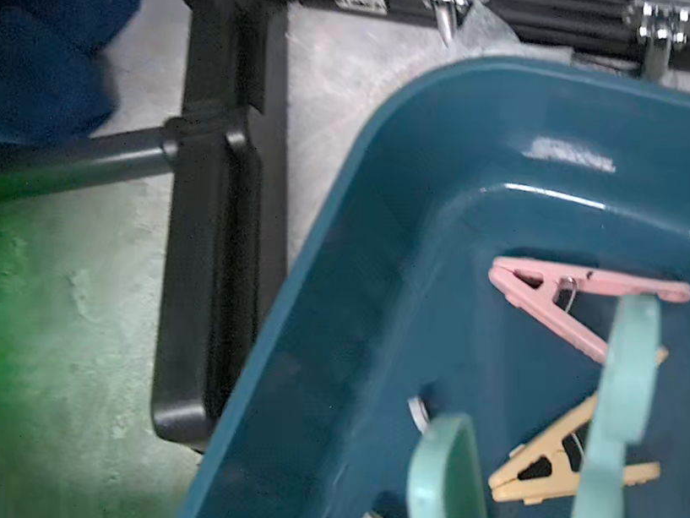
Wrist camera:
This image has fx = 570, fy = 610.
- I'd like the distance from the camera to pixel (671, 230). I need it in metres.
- Approximately 0.216 metres.
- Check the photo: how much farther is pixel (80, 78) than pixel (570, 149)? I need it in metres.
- Approximately 0.095 metres.
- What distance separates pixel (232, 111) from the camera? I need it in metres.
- Approximately 0.265 metres.
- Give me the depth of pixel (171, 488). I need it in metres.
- Approximately 0.245 metres.
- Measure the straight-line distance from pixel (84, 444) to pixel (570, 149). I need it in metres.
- Approximately 0.221 metres.
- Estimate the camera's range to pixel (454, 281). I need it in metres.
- Approximately 0.238 metres.
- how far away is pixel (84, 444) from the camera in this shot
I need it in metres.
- Approximately 0.262 metres.
